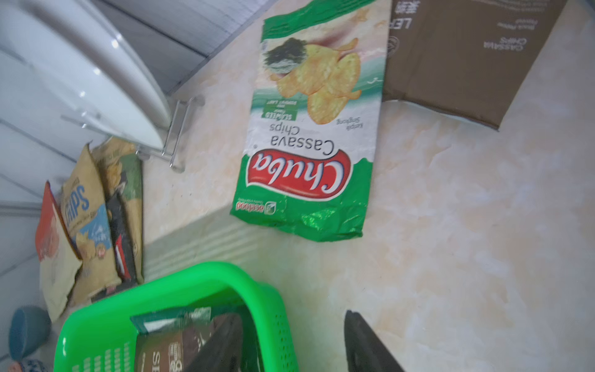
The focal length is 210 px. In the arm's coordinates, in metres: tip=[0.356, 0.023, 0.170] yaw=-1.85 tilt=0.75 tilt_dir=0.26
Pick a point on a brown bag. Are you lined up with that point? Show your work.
Brown bag: pixel (465, 47)
Where the gripper would land if it went straight down: (353, 269)
Gap right in the picture ≈ 0.108 m
Gap up in the picture ≈ 0.191 m
Picture right, in the arm's axes = (cos(yaw), sin(yaw)) = (cos(-1.85), sin(-1.85)) = (-0.276, -0.961)
Picture up, in the arm's axes = (-sin(yaw), cos(yaw)) = (0.961, -0.276)
Move = gap right * picture right + gap up * picture up = 0.108 * (-0.276, -0.961) + 0.191 * (0.961, -0.276) = (0.154, -0.157) m
Goal = tip + move = (0.356, 0.023) + (0.154, -0.157) = (0.510, -0.134) m
Distance to move = sqrt(0.154^2 + (-0.157)^2) = 0.220 m
Lined up (within 0.02 m)? 0.220 >= 0.02, so no
